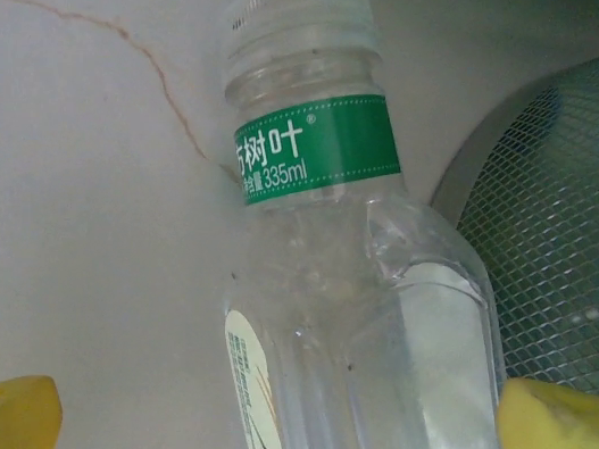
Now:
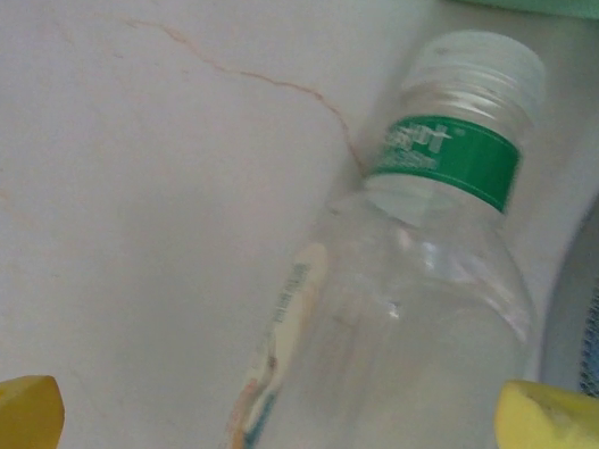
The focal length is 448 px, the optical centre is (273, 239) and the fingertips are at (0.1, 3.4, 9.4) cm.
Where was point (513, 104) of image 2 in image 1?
[346, 47]
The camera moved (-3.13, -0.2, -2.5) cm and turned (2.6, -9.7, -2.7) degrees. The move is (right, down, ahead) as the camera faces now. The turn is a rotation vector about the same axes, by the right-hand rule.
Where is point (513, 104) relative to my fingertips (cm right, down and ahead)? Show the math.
Same point in image 1: (346, 47)
Lens distortion: small
With the camera's turn undone = (346, 47) rotated by (-2.6, 9.7, 2.7) degrees = (434, 68)
Shift in x = 434 − 513 = -79 px
Pixels from centre = 434 − 273 = 161 px
Depth = (focal length × move right − pixels from centre × move ahead) ÷ shift = (448 × (-3.13) − 161 × (-2.5)) ÷ (-79) = (-1402.24 − (-402.5)) ÷ (-79) = -999.74 ÷ (-79) = 12.7 cm
Right of the camera = (x − centre x) × depth ÷ focal length = (513 − 273) × 12.7 ÷ 448 = 6.8 cm
Down from the camera = (y − centre y) × depth ÷ focal length = (104 − 239) × 12.7 ÷ 448 = -3.8 cm
From the fingertips = (right, down, depth) − fingertips = (6.8, -3.8, 12.7) − (0.1, 3.4, 9.4) = (6.7, -7.2, 3.3) cm
Between the fingers? no
